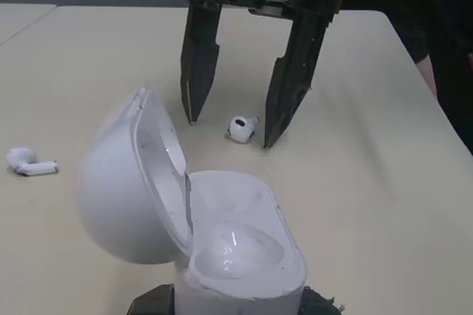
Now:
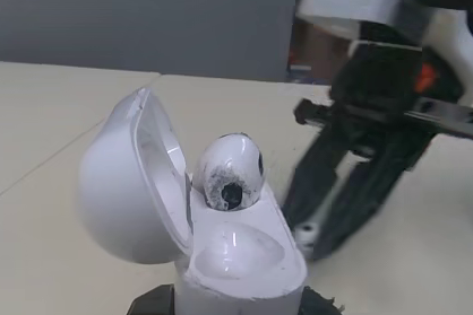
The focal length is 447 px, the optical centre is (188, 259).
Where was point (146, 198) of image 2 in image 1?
moved
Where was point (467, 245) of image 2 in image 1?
[374, 167]
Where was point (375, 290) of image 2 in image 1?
hidden
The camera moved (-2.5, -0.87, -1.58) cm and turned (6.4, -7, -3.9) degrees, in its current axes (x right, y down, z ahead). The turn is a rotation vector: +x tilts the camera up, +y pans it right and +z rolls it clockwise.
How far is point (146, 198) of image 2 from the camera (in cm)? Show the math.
Same point in image 1: it moved, so can't triangulate
Depth: about 6.5 cm
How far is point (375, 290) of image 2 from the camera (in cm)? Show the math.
Same point in image 1: hidden, so can't triangulate
Depth: about 22.9 cm
